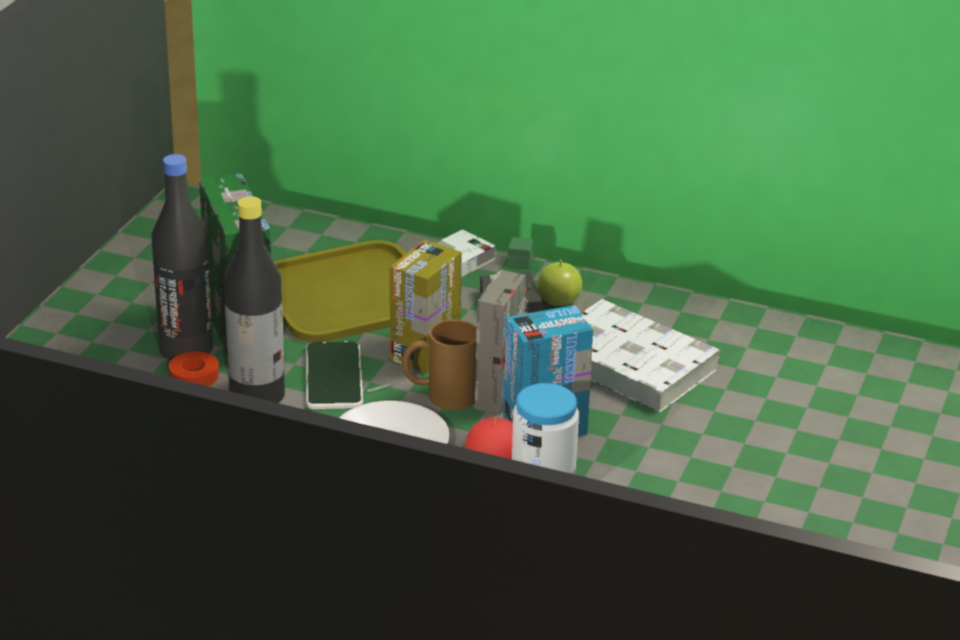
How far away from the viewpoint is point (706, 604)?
2.004 m

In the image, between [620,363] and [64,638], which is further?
[620,363]

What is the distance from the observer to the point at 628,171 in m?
3.325

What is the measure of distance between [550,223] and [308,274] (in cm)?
42.1

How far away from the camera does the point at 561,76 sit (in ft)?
10.775

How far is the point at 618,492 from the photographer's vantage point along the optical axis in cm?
198.7

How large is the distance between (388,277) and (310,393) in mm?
334

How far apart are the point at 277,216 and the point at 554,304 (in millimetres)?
503

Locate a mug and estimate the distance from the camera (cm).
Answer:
[448, 364], 291.1 cm

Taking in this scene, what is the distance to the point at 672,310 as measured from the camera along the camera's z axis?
3179 millimetres

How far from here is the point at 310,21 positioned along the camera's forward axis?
339.8 cm

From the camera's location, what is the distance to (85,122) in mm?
3172

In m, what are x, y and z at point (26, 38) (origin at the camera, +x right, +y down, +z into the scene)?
(-0.622, -0.386, 2.965)

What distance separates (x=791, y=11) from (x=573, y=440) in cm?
77.5

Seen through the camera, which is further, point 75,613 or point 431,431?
point 431,431

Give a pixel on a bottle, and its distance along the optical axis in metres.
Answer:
[254,312], 2.858 metres

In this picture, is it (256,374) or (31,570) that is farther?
(256,374)

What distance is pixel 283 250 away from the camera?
10.836 feet

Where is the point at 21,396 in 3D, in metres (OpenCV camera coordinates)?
(-0.465, 0.078, 2.191)
